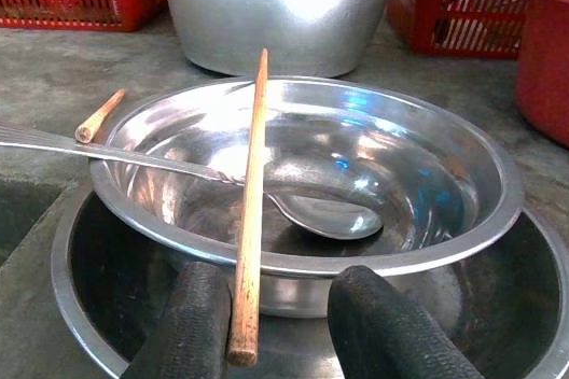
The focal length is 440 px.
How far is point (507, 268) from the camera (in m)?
0.162
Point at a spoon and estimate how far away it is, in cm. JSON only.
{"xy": [333, 219], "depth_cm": 19.3}
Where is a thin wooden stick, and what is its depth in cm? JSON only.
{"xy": [241, 353], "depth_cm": 8.9}
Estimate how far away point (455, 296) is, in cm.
16.6
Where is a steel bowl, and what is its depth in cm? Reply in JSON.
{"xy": [316, 34], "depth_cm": 34.7}
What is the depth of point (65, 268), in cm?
14.6
